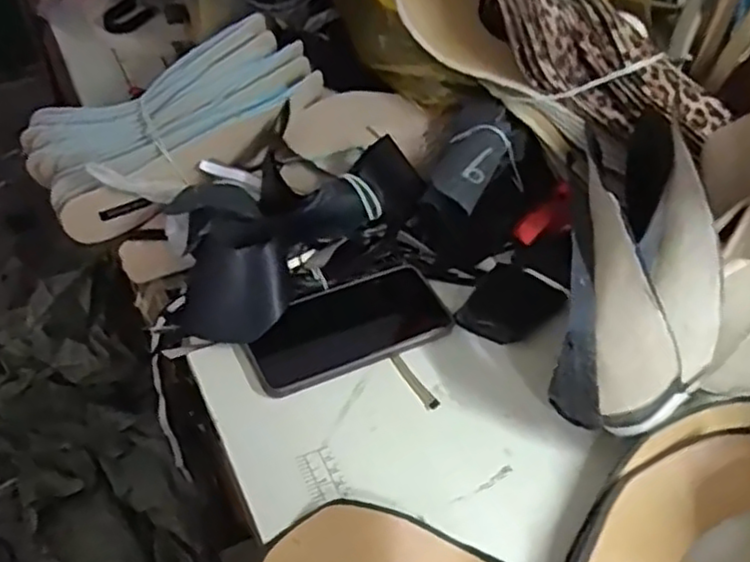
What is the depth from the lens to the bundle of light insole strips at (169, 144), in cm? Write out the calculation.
Opposite edges: (49, 193), (302, 44)
True span across the line of sight ≈ 27.1 cm
Span in pixels = √((302 − 49)² + (193 − 44)²) = 294 px
Focal length ≈ 700 px
Depth = focal length × true span ÷ span in pixels = 700 × 27.1 ÷ 294 = 64.5 cm
